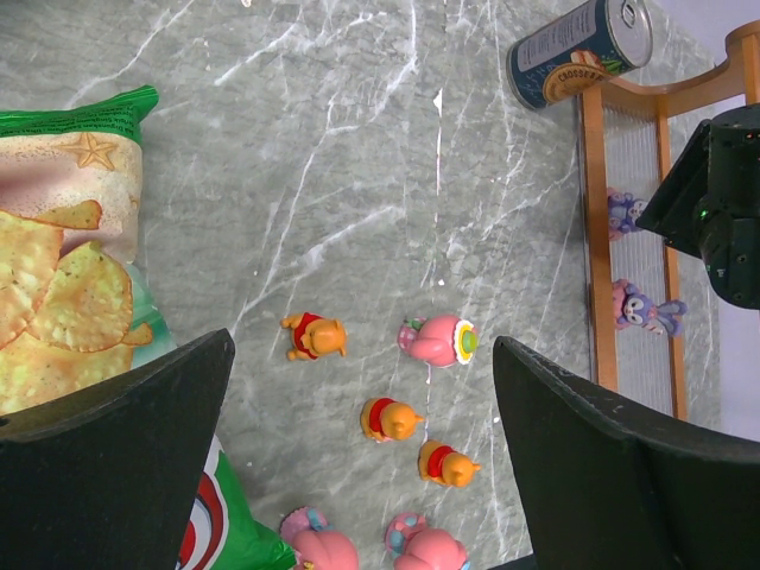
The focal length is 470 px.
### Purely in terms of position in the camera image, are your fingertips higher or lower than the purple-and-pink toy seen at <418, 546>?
higher

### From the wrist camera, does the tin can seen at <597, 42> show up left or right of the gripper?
right

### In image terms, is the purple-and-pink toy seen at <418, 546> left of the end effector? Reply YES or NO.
NO

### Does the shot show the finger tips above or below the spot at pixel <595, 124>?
below

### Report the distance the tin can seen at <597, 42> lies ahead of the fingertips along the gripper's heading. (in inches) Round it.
13

